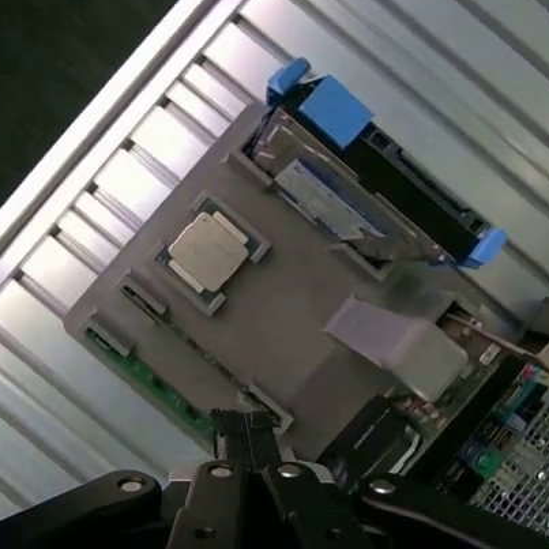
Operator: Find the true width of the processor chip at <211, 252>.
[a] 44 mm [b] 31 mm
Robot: [a] 44 mm
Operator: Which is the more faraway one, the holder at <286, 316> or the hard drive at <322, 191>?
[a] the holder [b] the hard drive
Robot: [a] the holder
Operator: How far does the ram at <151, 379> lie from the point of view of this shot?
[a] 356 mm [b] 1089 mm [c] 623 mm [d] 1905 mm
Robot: [a] 356 mm
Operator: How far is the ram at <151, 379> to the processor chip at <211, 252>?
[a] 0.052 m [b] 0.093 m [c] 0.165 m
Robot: [b] 0.093 m
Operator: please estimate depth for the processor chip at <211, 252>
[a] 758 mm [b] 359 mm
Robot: [b] 359 mm
